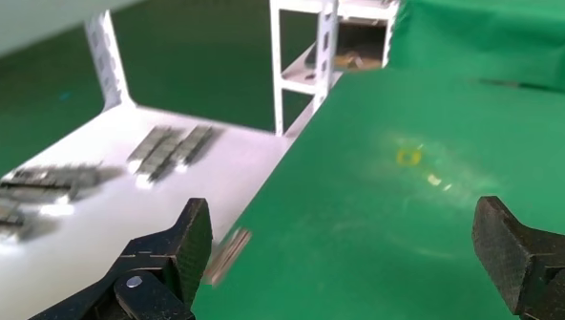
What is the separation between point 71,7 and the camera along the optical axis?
0.815ft

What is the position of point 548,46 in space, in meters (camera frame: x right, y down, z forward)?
(0.818, -0.351, 1.235)

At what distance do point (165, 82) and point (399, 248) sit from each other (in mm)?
2441

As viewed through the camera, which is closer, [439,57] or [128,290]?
[128,290]

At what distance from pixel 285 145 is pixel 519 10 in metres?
0.914

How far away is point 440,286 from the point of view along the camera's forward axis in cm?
38.2

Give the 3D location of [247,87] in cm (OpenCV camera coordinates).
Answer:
(-20.7, -43.8, 257.4)

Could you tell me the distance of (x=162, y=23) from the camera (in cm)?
343.2

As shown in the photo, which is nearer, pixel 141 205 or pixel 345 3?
pixel 141 205

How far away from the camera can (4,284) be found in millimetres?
550

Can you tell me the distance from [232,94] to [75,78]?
1.057 meters

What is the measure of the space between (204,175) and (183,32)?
9.270 feet

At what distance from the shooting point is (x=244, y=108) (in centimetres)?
237.2

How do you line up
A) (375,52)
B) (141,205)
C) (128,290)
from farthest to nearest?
(375,52) > (141,205) > (128,290)

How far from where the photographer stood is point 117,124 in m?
0.853

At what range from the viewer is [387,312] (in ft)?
1.185

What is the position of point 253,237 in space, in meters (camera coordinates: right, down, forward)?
(-0.030, 0.082, 0.438)

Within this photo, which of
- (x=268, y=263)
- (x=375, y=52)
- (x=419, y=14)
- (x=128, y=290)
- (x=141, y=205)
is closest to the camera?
(x=128, y=290)

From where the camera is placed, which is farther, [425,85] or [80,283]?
[425,85]

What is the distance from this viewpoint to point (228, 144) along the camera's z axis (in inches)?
31.21

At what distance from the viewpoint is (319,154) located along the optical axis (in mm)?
558

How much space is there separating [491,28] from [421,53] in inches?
8.66

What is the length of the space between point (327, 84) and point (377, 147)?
18.4 centimetres
